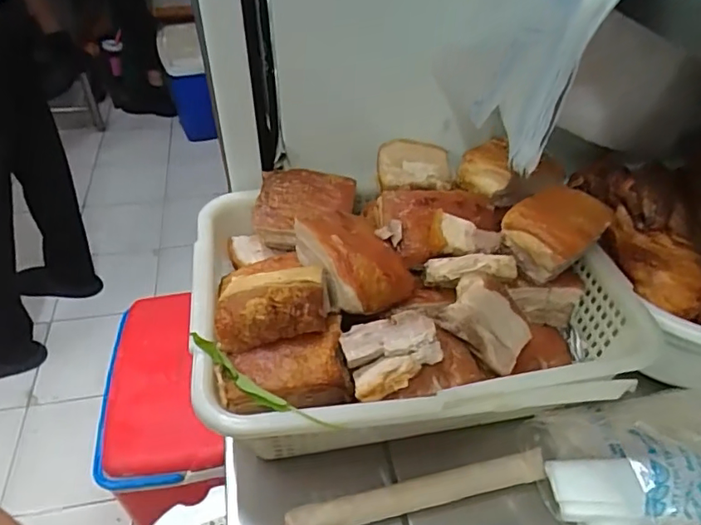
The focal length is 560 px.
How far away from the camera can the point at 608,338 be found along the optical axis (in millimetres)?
513

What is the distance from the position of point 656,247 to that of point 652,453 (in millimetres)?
222

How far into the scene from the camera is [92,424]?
1439mm

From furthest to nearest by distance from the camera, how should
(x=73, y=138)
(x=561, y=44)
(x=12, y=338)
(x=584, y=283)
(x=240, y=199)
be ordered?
(x=73, y=138) > (x=12, y=338) > (x=240, y=199) > (x=584, y=283) > (x=561, y=44)

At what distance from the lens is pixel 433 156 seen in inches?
23.56

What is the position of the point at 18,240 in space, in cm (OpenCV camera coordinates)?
(-99.2, -6.6, 166.4)

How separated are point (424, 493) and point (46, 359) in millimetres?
1431

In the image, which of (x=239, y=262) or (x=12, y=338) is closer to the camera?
(x=239, y=262)

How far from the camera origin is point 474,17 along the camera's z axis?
0.497 m

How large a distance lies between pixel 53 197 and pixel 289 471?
4.817 feet

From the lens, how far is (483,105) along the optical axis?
0.508 metres

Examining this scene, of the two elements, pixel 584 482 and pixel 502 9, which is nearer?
pixel 584 482

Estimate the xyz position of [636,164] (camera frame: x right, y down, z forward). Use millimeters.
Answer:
(299, -103, 581)

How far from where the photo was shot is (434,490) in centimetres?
46.3

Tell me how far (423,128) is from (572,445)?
36.8 cm

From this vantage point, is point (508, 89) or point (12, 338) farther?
point (12, 338)

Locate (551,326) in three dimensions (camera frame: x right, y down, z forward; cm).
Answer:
(20.0, 6.4, 55.6)

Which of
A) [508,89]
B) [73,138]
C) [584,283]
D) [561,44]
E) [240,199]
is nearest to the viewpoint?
[561,44]

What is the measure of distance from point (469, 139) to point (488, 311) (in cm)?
23.1

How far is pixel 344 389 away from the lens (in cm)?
44.5

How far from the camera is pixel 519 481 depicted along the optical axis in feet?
1.572

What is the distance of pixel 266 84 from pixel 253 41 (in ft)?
0.315

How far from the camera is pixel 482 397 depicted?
42.0cm
